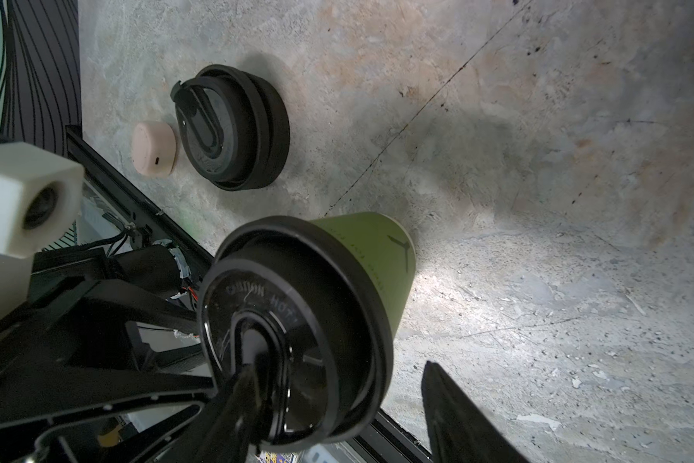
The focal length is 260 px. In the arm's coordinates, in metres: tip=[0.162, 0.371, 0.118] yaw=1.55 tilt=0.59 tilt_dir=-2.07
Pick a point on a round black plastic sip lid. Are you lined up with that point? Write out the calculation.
Round black plastic sip lid: at (285, 283)
Going straight down, the gripper lands at: (336, 378)
Error right in the image ≈ -0.010 m
Error up in the image ≈ 0.037 m
Image right, in the arm's axes = (cos(yaw), sin(yaw)) = (cos(1.55), sin(1.55)) = (0.021, 1.000)
Image up, in the arm's axes = (-sin(yaw), cos(yaw)) = (-1.000, 0.021)
Move = error right · image right + error up · image up = -0.010 · (0.021, 1.000) + 0.037 · (-1.000, 0.021) = (-0.037, -0.009) m
Goal = tip + move = (0.162, 0.371) + (-0.037, -0.009) = (0.125, 0.362) m
Length of the move = √((-0.037)² + (-0.009)²) = 0.038 m
Lined up (within 0.02 m)? 0.038 ≥ 0.02, so no
